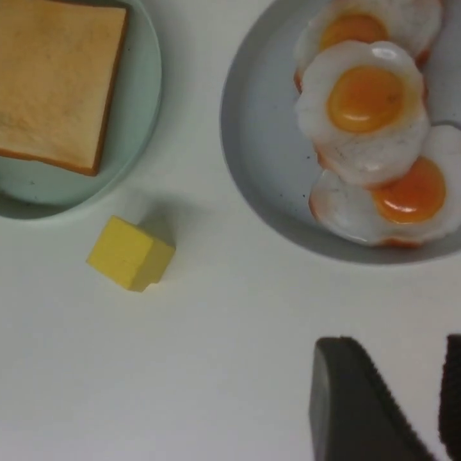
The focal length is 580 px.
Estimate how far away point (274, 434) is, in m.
0.333
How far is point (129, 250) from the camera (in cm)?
34.8
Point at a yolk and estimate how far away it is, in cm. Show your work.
Position in the image: (410, 199)
Opposite edges: (400, 178), (428, 218)
Span in the image = √((428 - 400)² + (218 - 178)²) = 49 px
True span ≈ 2.6 cm
Depth = focal length · true span / span in the image = 580 · 2.6 / 49 = 30.8 cm
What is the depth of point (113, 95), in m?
0.409
